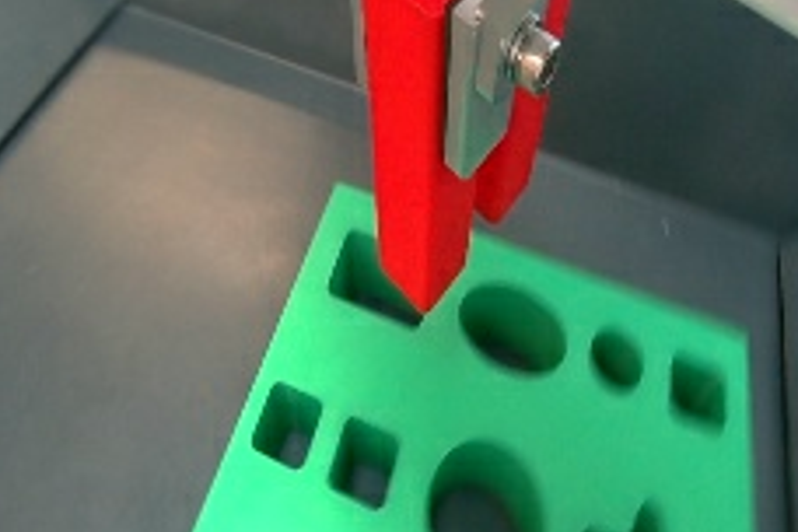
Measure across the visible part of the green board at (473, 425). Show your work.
Actual span ≈ 24.0 cm
Opposite edges: (239, 425), (747, 425)
Span in pixels = 747 - 239 = 508 px
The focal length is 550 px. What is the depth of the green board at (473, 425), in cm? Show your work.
Depth = focal length · actual span / span in pixels = 550 · 24.0 / 508 = 26.0 cm
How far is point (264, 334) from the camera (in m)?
0.331
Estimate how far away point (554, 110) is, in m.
0.381
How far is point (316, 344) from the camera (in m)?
0.275
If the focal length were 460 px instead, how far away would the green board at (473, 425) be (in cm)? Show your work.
Depth = focal length · actual span / span in pixels = 460 · 24.0 / 508 = 21.7 cm
